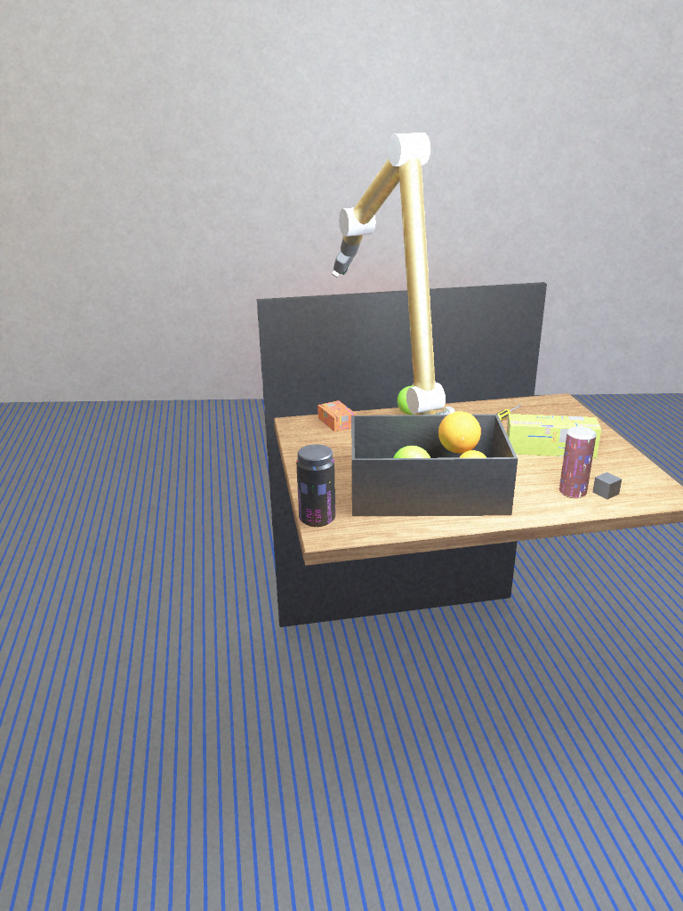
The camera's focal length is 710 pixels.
Give me the range from the camera to the spot at pixel [549, 431]. I need it in metres.
From where the picture was taken, the spot at pixel [549, 431] is about 1.53 m away.
Give me the range from the camera to the spot at pixel [620, 360]. I need it in metres.
From where the picture was taken, the spot at pixel [620, 360] is about 3.98 m away.
Give me the range from the camera to the can at [577, 462]. I need it in metres.
From where the picture was taken, the can at [577, 462] is about 1.36 m away.
Give me the range from the camera to the block at [606, 485]. I need it in metres.
From where the picture was taken, the block at [606, 485] is about 1.38 m away.
Give me the range from the camera to the box at [335, 415]. I need it in metres.
From where the picture was taken, the box at [335, 415] is about 1.68 m away.
